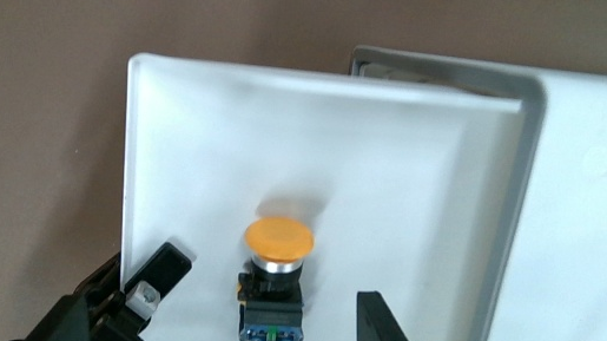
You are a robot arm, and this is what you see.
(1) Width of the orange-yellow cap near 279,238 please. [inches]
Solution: 0.9
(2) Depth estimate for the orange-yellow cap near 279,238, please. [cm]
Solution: 23.5
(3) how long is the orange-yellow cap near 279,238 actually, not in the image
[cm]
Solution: 3.5
